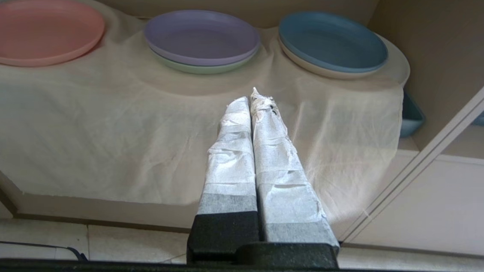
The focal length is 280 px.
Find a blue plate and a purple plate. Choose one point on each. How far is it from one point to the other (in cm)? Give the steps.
Blue plate: pixel (326, 39), depth ≈ 52.7 cm
Purple plate: pixel (200, 37), depth ≈ 49.9 cm
Offset in the image plane ≈ 23.7 cm
Depth offset = 52.7 - 49.9 = 2.8 cm
Distance = sqrt(offset in the image plane^2 + depth offset^2) = sqrt(23.7^2 + 2.8^2) = 23.9 cm
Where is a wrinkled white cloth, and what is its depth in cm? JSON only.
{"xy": [93, 127], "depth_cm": 41.5}
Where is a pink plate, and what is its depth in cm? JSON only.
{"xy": [36, 31], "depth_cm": 46.4}
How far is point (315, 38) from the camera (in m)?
0.519
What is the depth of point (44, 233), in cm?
67.5
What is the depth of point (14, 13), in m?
0.477
